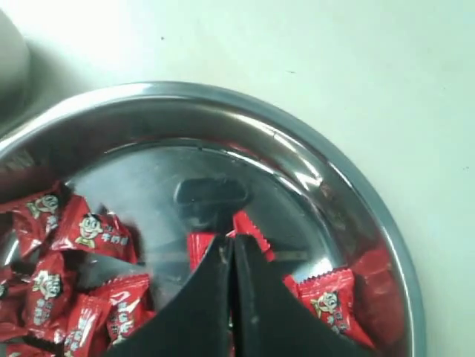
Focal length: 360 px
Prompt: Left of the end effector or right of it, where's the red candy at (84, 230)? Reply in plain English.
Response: In this image, the red candy at (84, 230) sits on the gripper's left.

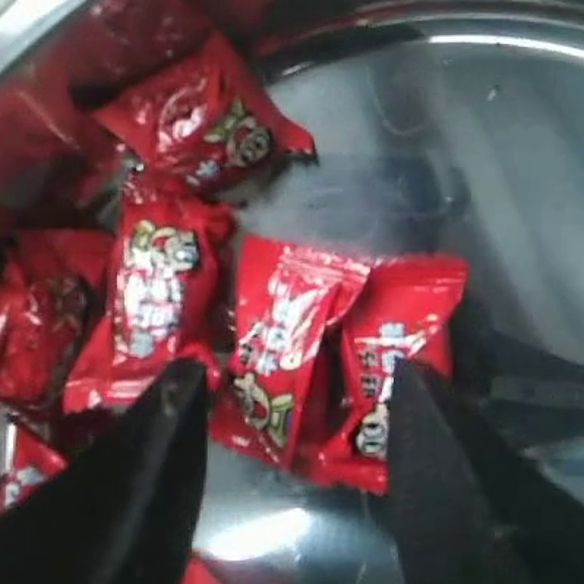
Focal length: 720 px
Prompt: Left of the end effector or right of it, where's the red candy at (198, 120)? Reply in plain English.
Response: In this image, the red candy at (198, 120) sits on the gripper's left.

